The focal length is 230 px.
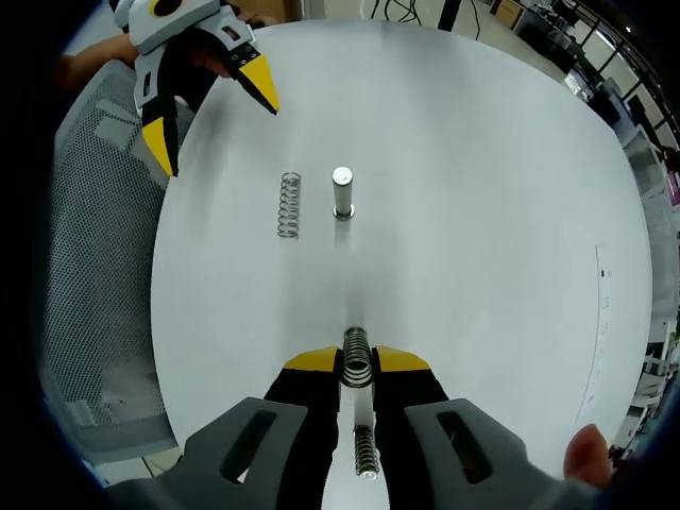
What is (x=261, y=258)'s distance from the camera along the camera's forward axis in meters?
0.166

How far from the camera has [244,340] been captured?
0.502 ft

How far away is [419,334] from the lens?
15.5cm

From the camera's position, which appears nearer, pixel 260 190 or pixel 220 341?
pixel 220 341

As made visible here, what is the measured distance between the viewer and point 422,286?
0.532 ft

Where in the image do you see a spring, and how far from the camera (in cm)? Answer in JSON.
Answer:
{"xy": [358, 367], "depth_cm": 10.2}

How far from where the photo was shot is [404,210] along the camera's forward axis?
174 mm

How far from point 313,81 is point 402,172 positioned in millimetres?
160

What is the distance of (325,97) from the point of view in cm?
20.0

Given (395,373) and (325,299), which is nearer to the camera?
(395,373)

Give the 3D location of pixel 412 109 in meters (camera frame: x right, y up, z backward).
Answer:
(0.067, 0.150, -0.197)

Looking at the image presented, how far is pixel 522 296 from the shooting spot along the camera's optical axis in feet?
0.524

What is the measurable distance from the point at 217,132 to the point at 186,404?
0.939ft

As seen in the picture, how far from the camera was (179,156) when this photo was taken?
7.46 inches

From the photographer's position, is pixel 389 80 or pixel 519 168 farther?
pixel 389 80

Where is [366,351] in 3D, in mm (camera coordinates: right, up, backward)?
(10, -54, -116)

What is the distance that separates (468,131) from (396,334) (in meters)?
0.216

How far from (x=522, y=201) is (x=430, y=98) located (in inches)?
6.00
